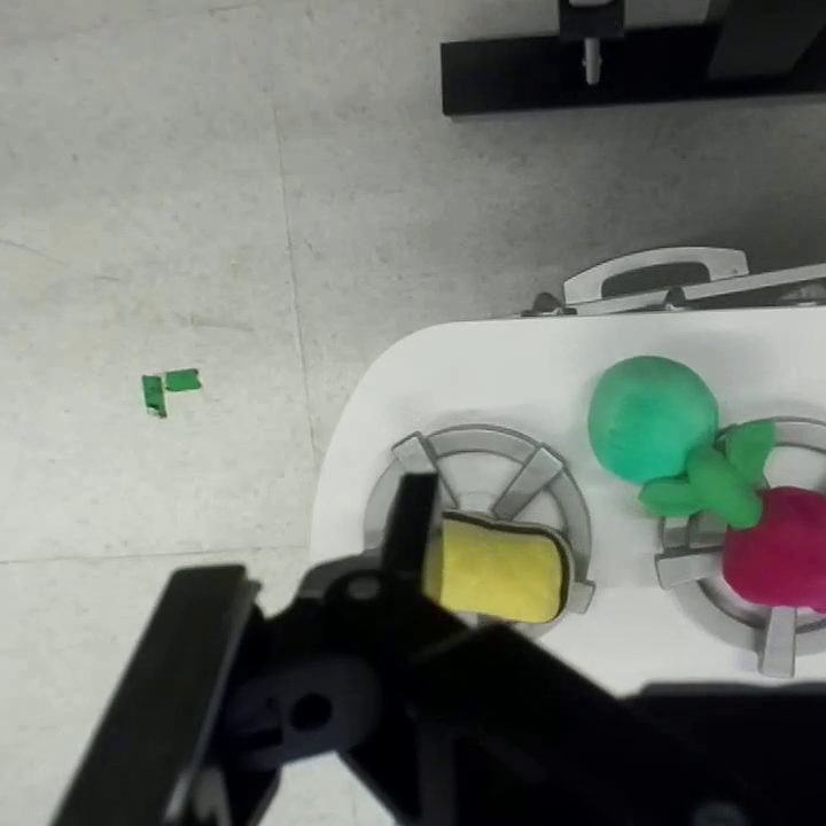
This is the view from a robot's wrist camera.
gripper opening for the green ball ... 68 mm
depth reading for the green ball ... 435 mm
